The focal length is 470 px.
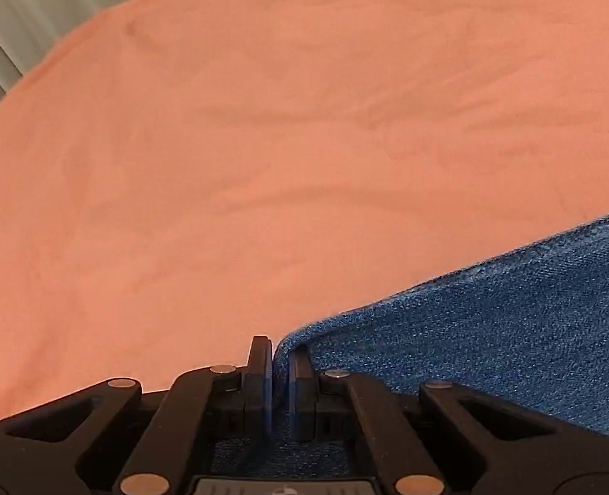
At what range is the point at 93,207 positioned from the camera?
1.043ft

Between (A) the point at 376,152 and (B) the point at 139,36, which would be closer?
(A) the point at 376,152

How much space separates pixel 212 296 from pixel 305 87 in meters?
0.174

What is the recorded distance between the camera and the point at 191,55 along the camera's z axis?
0.417 m

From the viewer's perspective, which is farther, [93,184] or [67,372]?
[93,184]

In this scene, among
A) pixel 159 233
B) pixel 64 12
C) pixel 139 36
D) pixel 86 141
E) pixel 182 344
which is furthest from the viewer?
pixel 64 12

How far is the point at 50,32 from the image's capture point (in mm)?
976

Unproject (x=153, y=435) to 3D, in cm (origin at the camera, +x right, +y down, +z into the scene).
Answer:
(-2.6, 3.3, 7.4)

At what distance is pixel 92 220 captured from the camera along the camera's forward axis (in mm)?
309

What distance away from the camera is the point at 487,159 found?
9.75 inches

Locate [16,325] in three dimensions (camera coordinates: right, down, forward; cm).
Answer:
(-19.3, 5.3, 26.9)

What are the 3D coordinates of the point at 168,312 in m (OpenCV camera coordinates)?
(-0.073, 0.035, 0.245)

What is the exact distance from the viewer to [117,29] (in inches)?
21.25

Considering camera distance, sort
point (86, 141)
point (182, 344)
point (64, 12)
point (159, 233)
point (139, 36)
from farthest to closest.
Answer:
point (64, 12) → point (139, 36) → point (86, 141) → point (159, 233) → point (182, 344)

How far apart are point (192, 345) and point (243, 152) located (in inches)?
5.40

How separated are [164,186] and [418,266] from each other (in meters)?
0.180

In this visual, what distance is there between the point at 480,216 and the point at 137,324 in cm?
19.2

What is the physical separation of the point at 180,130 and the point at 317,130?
0.372 feet

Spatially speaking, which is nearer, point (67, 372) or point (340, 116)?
point (67, 372)

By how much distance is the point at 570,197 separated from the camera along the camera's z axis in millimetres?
219

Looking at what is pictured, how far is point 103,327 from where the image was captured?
0.820 feet

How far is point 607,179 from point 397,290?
0.136 metres

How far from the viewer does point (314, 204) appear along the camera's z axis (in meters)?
0.262
